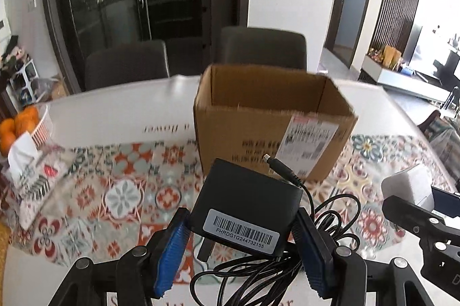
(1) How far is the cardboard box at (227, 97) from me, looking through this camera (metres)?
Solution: 0.415 metres
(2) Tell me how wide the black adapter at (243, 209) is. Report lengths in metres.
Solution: 0.050 metres
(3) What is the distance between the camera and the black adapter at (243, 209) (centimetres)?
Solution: 10.2 centimetres
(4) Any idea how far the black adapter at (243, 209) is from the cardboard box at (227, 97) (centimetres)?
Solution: 35.1 centimetres
